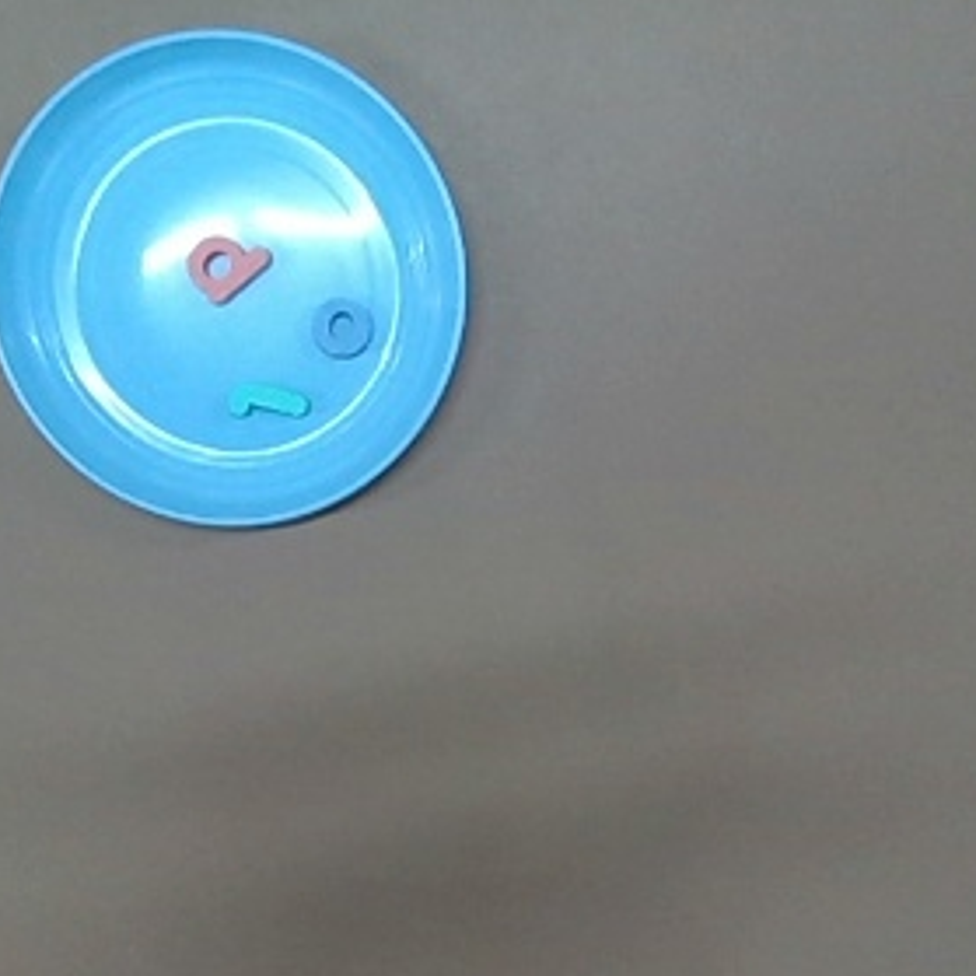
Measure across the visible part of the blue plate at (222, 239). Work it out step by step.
True span ≈ 19.8 cm
Opposite edges: (223, 33), (223, 522)
Span in pixels = 522 − 33 = 489 px
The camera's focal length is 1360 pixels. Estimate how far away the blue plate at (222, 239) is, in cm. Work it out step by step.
Distance = focal length × true span ÷ span in pixels = 1360 × 19.8 ÷ 489 = 55.1 cm
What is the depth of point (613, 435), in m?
0.60
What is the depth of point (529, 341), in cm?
58.9
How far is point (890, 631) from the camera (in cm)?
62.1
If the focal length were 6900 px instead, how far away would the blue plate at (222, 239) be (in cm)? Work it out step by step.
Distance = focal length × true span ÷ span in pixels = 6900 × 19.8 ÷ 489 = 279.4 cm
